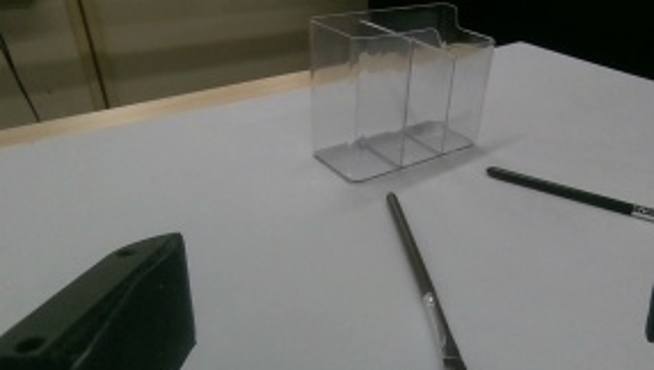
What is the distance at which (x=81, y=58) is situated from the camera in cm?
138.6

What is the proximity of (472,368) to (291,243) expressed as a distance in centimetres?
12.6

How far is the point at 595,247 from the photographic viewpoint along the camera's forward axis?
0.929 ft

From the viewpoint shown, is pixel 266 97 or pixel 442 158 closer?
pixel 442 158

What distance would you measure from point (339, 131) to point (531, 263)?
0.499ft

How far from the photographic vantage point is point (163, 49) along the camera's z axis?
4.961 ft

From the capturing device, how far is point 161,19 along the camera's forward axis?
1477 millimetres

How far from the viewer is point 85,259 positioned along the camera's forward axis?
28.0 centimetres

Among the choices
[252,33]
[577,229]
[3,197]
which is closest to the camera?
[577,229]

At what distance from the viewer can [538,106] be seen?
0.48 meters

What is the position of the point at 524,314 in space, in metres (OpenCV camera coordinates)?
(0.099, 0.065, 0.237)

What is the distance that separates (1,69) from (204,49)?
1.727 feet

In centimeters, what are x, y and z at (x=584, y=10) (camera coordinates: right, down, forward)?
(57.6, -39.1, 108.5)

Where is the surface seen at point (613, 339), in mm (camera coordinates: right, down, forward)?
(138, 74, 221)

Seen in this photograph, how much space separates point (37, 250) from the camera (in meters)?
0.29

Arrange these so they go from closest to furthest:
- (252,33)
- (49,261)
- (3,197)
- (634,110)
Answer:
(49,261)
(3,197)
(634,110)
(252,33)

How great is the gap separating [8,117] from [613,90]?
1.38m

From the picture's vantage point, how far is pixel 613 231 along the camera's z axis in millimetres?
297

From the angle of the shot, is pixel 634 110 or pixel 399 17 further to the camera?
pixel 634 110

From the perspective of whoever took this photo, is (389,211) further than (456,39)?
No

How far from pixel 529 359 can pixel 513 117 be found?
29.2 centimetres

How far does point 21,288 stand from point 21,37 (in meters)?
1.25

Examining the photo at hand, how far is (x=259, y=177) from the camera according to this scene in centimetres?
35.7
